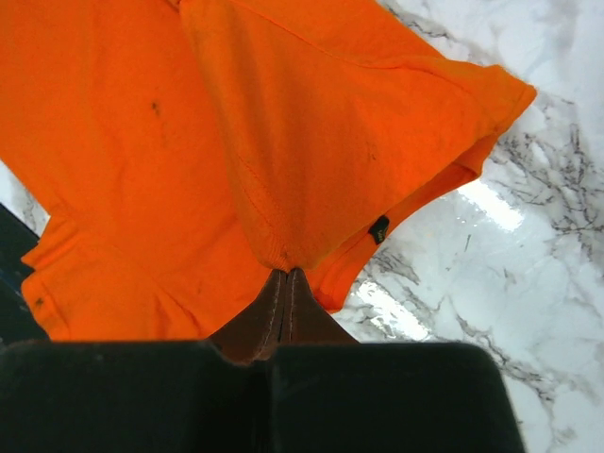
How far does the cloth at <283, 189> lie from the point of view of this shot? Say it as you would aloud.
Twenty centimetres.
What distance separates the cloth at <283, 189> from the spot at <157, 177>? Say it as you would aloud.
Seventeen centimetres.
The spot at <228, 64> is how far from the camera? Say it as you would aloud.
Twenty-one centimetres.
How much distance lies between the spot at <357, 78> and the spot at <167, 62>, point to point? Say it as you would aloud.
Sixteen centimetres.
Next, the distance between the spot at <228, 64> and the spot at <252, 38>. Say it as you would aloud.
Three centimetres.
